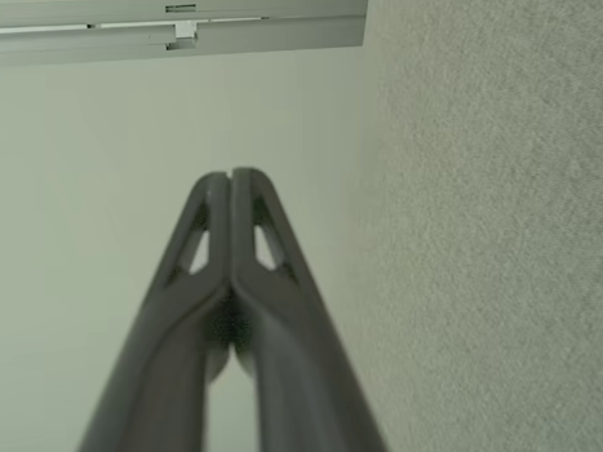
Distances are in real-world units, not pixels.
A straight line from the spot at pixel (594, 323) to the spot at pixel (397, 406) would be 8.4 inches long.
The spot at pixel (426, 106) sits deeper in the scene than the spot at pixel (594, 323), by 4.0 inches.
Measured from the camera, the spot at pixel (71, 22) is 26.8 inches away.
In this image, the depth of the spot at pixel (397, 406) is roughly 16.0 inches.
Relative to the camera, the spot at pixel (134, 94) sits at a depth of 29.7 inches.
